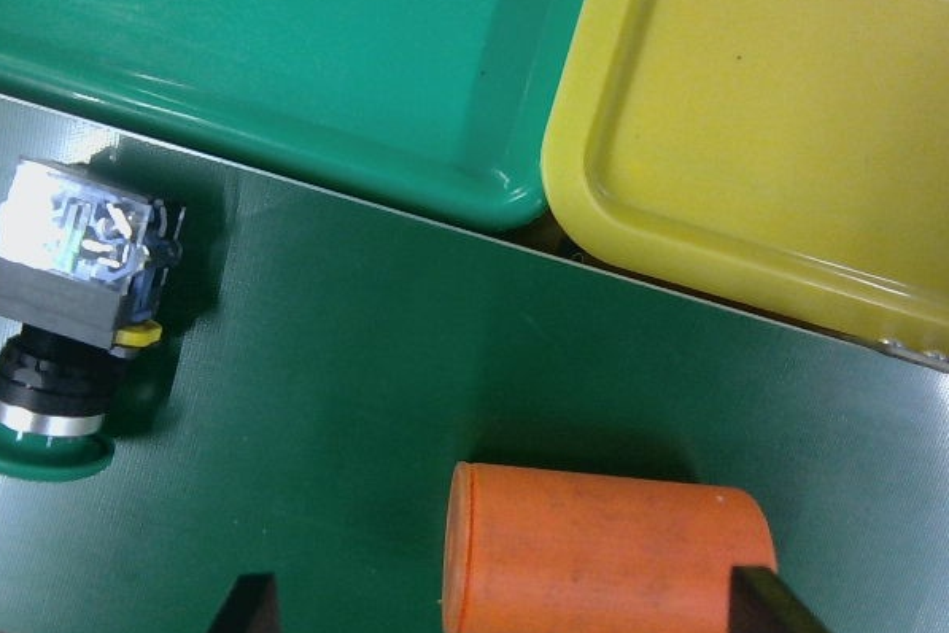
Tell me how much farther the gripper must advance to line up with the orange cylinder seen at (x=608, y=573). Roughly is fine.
Approximately 2 centimetres.

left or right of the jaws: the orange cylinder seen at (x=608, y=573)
Going by the photo, right.

